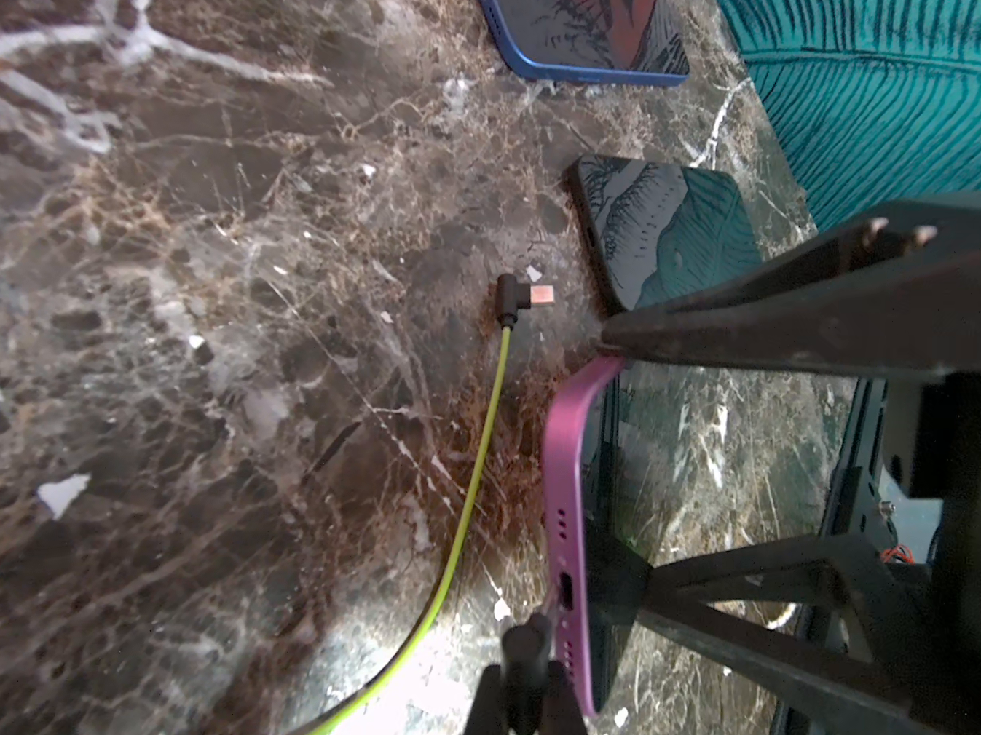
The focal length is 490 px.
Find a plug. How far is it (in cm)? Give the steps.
Pixel: (518, 294)
Edge pixels: (496, 300), (553, 300)
Apparent size = 553 - 496 = 57 px
Real size ≈ 2.0 cm
Distance = focal length × real size / apparent size = 490 × 2.0 / 57 = 17.2 cm
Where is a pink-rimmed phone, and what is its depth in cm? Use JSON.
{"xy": [562, 446], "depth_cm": 8.7}
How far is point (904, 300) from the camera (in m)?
0.079
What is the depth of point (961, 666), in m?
0.110
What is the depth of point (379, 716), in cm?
12.7
